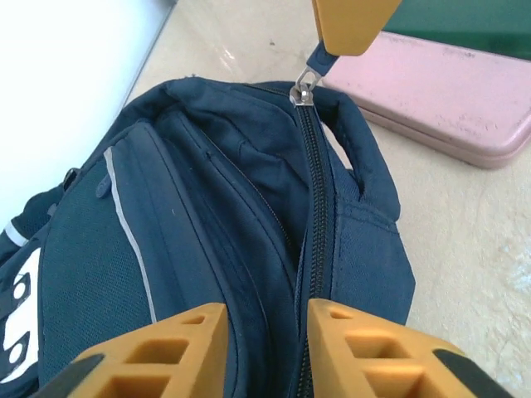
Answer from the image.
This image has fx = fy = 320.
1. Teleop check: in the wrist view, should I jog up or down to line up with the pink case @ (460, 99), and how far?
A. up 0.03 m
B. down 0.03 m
A
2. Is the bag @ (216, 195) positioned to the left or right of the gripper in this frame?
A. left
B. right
A
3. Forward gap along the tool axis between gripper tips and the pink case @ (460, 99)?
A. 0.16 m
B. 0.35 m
A
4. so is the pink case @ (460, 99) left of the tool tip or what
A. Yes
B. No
B
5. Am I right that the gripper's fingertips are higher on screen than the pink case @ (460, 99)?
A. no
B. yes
A
